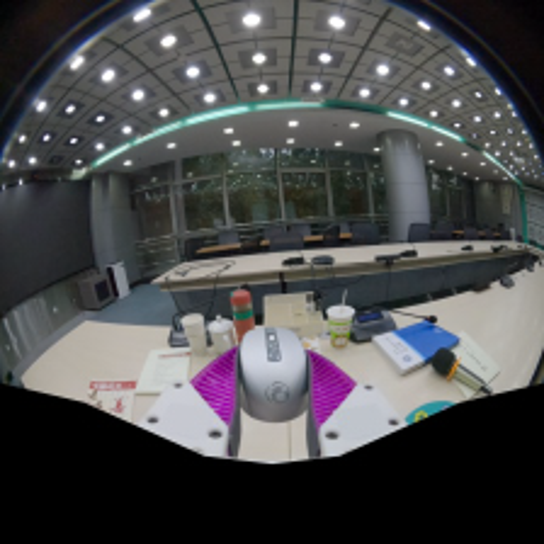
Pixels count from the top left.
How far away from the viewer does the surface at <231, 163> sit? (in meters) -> 4.887
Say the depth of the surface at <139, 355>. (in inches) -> 26.5
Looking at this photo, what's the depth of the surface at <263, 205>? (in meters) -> 5.250
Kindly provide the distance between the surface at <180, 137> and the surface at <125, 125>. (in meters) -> 1.298
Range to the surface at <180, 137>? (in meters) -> 3.167
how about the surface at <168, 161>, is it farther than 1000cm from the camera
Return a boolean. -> false
